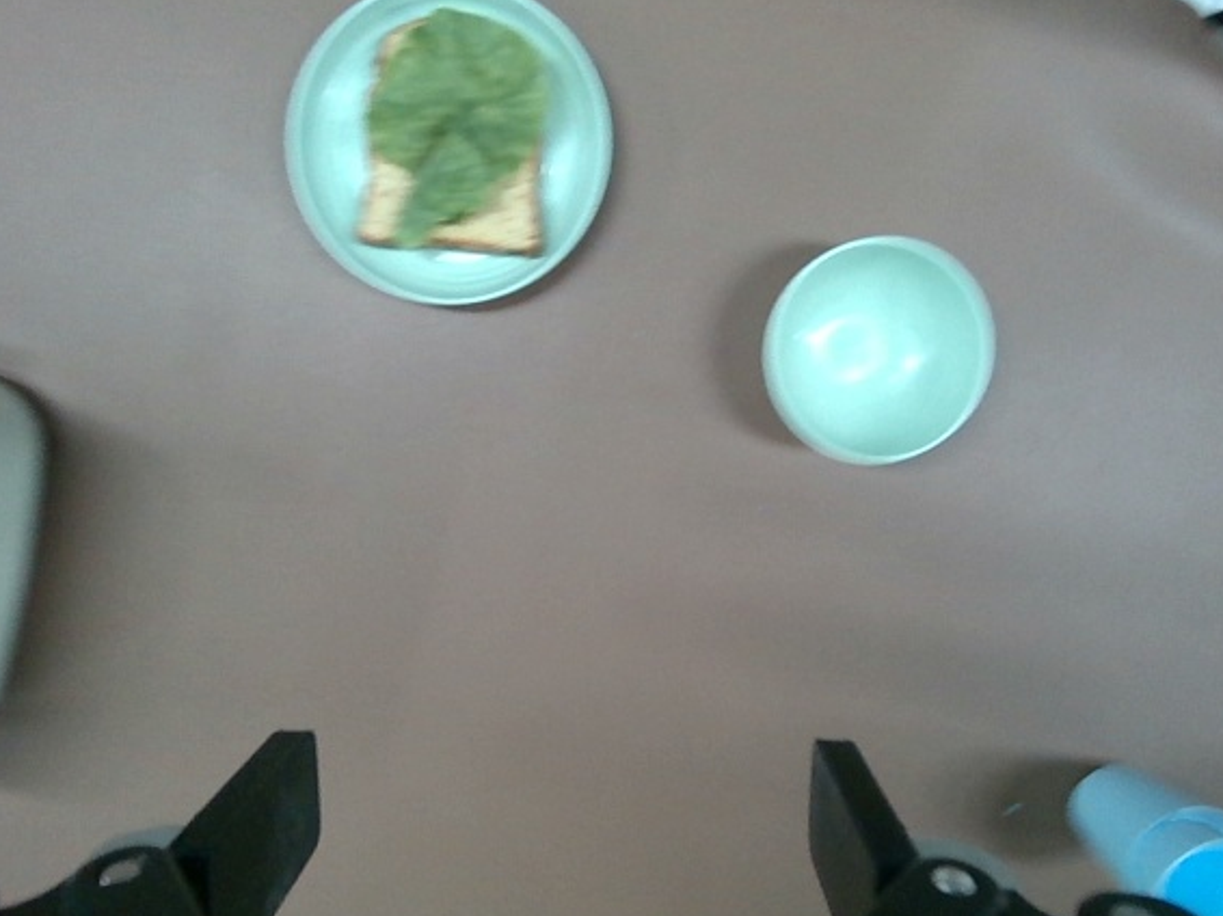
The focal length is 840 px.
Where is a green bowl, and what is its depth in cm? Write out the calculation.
Pixel: (878, 346)
Edge pixels: (761, 351), (995, 351)
Apparent span = 995 − 761 = 234 px
Actual span ≈ 14.0 cm
Distance = focal length × actual span ÷ apparent span = 840 × 14.0 ÷ 234 = 50.3 cm
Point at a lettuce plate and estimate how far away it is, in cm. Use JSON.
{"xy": [450, 137], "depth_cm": 50.4}
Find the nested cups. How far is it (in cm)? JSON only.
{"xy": [1193, 867], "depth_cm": 48.9}
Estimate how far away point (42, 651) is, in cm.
58.1
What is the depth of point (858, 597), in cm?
57.6
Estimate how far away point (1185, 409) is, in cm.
56.1
